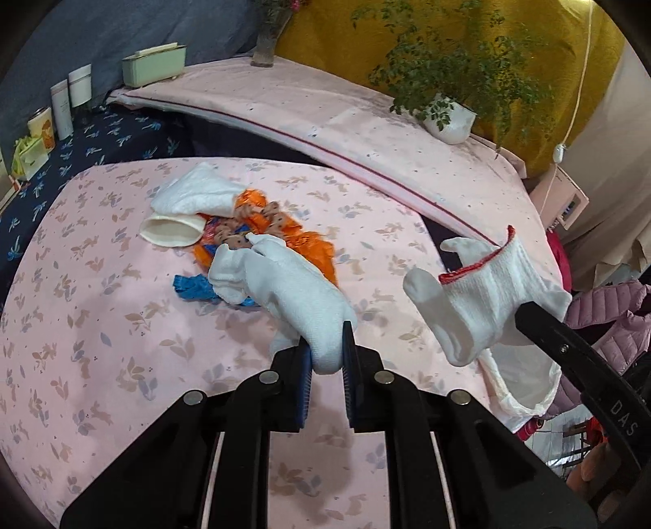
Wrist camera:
Tell me the distance from the viewpoint to the spot at <483, 451>. (in metres)
roughly 0.040 m

I want to know how far the spot at <363, 116> is from the camera. (in metres)
roughly 0.550 m

what is distance of the spot at <419, 110> to the camera
(in metres)
roughly 0.592 m

what depth is the spot at <519, 293> at
(in metres)
roughly 0.111 m

Quick one: depth of the spot at <409, 107> in metres?
roughly 0.552 m

distance the spot at <344, 96> and the spot at <483, 451>
(in metres)
roughly 0.807 m

Which is at a greater distance from the camera, the spot at <357, 84> or the spot at <344, 96>?
the spot at <357, 84>

Can you estimate how far the spot at <409, 107> is from the spot at <357, 84> in metres?
roughly 0.432 m

